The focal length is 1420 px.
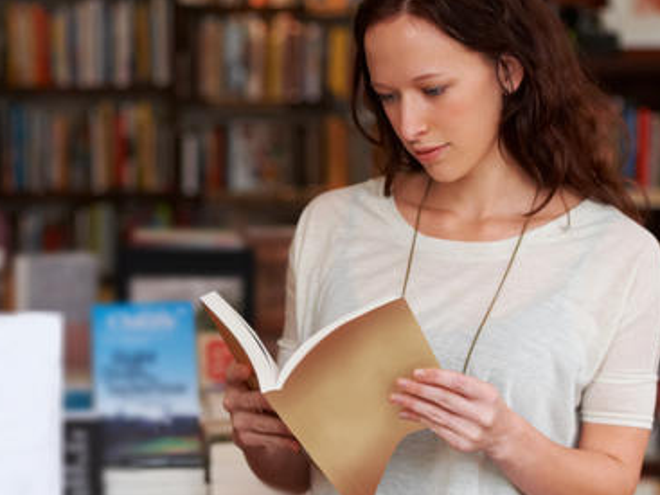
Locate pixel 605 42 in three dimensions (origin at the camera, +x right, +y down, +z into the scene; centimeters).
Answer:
(81, -61, 424)

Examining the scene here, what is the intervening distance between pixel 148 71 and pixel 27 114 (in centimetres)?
47

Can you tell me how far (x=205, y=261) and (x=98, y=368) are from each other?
1256 millimetres

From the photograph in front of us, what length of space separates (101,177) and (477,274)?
12.7 feet

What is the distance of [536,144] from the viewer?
4.90 feet

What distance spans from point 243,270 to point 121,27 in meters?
2.34

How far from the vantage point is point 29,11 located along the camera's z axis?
5091mm

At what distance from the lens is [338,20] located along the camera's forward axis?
5101mm

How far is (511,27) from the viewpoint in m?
1.42

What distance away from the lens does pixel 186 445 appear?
5.57ft

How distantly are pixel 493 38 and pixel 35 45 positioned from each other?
12.9 feet

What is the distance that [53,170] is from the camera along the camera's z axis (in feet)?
16.9

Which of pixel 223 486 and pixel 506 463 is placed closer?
pixel 506 463

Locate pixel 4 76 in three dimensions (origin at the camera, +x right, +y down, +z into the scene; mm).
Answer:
(-1172, -615, 5098)

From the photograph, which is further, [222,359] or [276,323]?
[276,323]

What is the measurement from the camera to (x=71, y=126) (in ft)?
17.0

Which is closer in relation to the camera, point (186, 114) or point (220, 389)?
point (220, 389)

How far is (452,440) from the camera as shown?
1.23 meters

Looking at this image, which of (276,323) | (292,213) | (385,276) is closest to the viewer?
(385,276)

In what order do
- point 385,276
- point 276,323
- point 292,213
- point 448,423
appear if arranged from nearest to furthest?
point 448,423
point 385,276
point 276,323
point 292,213

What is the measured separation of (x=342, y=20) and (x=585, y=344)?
150 inches

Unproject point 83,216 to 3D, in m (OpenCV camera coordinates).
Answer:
(-0.90, -0.11, 5.19)

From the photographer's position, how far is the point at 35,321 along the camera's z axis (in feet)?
4.03
